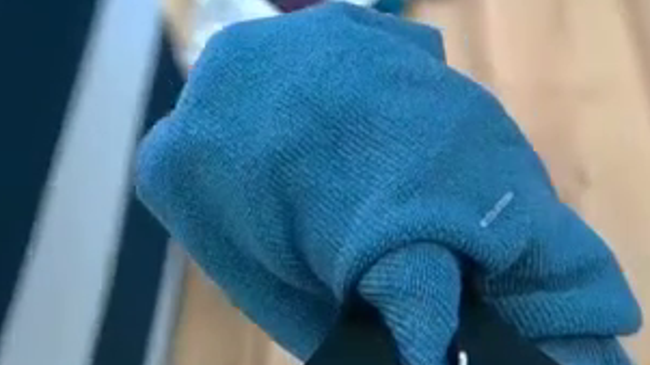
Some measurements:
what is distance of the spot seen at (413, 314) to the camera
Give it in centimetres. Just the number. -> 8.6
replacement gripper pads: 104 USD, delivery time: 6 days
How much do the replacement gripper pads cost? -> 104 USD
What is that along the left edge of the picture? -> Dark navy and pale striped material
How far away from the viewer does the spot at pixel (255, 80) sit? Give it in centimetres. Just the number. -> 10.1
I'd like the distance from the camera to the spot at pixel (26, 277). Give it in centimetres. Just the number. -> 23.9
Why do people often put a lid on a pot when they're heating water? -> A lid traps heat and steam, so the water boils sooner.
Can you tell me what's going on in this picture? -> A bunched-up piece of blue ribbed fabric is held in dark gripper fingers above a light wooden surface, with dark and pale stripes at the left.
Checking: how far is the spot at pixel (458, 333) from my camera right now? Give it in centimetres. Just the number. -> 8.5
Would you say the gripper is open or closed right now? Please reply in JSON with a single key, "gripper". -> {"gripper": "closed"}
